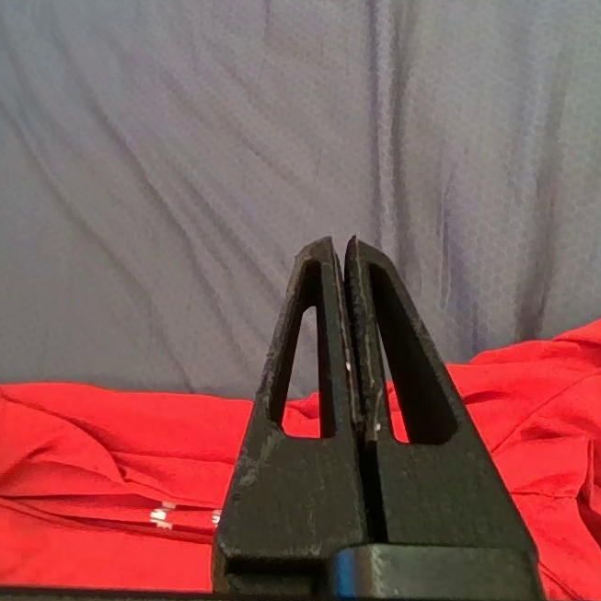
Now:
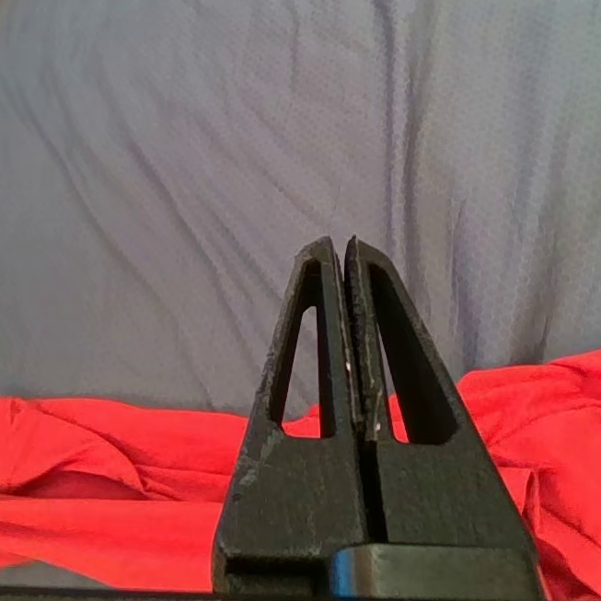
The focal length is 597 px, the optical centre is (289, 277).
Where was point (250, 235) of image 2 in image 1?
[226, 202]
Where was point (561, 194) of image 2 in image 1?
[558, 155]
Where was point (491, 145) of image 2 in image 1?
[482, 103]
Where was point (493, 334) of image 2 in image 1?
[489, 305]
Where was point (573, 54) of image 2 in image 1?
[568, 4]
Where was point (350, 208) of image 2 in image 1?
[333, 172]
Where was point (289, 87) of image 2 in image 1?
[263, 40]
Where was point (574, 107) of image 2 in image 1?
[570, 61]
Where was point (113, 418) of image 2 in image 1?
[85, 402]
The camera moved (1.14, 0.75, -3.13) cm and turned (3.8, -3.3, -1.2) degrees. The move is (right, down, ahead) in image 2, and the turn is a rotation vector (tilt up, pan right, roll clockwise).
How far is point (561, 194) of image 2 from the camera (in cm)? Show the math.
Same point in image 1: (558, 155)
Lens distortion: small
With the camera's turn undone = (558, 155) rotated by (-3.8, 3.3, 1.2) degrees = (599, 199)
Parallax in x = 599 − 561 = 38 px
Pixels from centre = 599 − 289 = 310 px
Depth = (focal length × move right − pixels from centre × move ahead) ÷ parallax = (597 × 1.14 − 310 × (-3.13)) ÷ 38 = (680.58 − (-970.3)) ÷ 38 = 1650.88 ÷ 38 = 43.4 cm
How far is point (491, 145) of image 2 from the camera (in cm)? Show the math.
Same point in image 1: (482, 103)
Lens distortion: small
With the camera's turn undone = (482, 103) rotated by (-3.8, 3.3, 1.2) degrees = (520, 147)
Parallax in x = 520 − 491 = 29 px
Pixels from centre = 520 − 289 = 231 px
Depth = (focal length × move right − pixels from centre × move ahead) ÷ parallax = (597 × 1.14 − 231 × (-3.13)) ÷ 29 = (680.58 − (-723.03)) ÷ 29 = 1403.61 ÷ 29 = 48.4 cm
